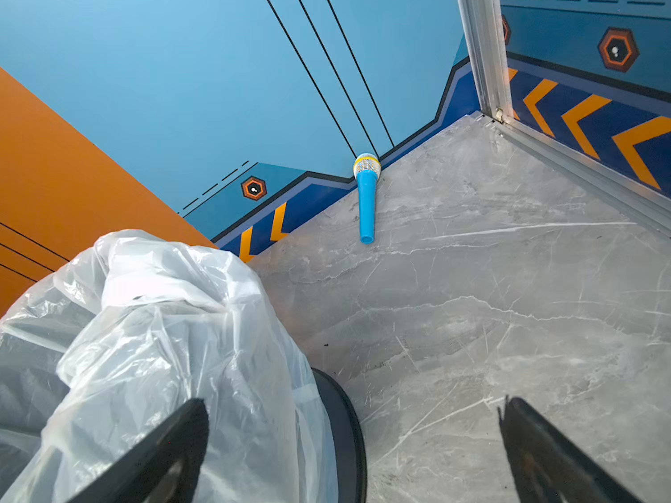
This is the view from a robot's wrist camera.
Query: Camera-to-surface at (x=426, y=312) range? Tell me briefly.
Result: Roughly 14.3 inches from the viewpoint.
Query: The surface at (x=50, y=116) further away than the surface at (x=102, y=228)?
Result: No.
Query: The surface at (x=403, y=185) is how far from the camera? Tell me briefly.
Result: Depth: 20.2 inches.
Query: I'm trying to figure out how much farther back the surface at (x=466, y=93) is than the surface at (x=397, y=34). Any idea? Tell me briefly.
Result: About 3.1 inches further away.
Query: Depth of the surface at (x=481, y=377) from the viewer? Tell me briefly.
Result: Depth: 11.6 inches.
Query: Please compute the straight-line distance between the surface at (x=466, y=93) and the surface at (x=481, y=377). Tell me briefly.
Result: Around 18.6 inches, point to point.
